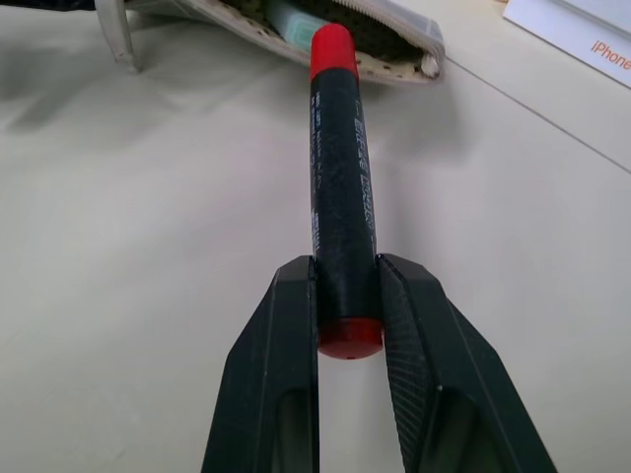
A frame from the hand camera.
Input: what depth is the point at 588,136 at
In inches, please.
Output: 9.1 inches from the camera.
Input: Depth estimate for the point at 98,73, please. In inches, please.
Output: Around 8.3 inches.
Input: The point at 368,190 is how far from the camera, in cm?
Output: About 10.7 centimeters.
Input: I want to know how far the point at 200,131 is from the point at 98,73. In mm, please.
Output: That's roughly 73 millimeters.
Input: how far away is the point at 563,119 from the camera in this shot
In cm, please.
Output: Maybe 24.0 centimeters.
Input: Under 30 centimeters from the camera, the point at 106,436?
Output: yes
